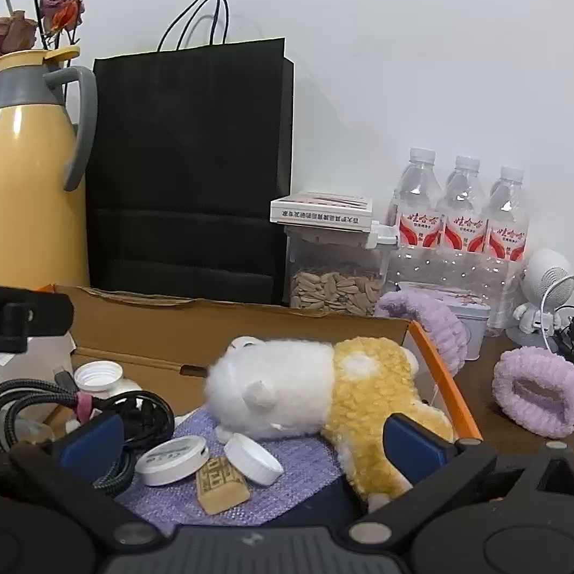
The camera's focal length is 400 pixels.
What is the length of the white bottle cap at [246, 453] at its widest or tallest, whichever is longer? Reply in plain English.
In the real world, the longest dimension of the white bottle cap at [246, 453] is about 29 mm.
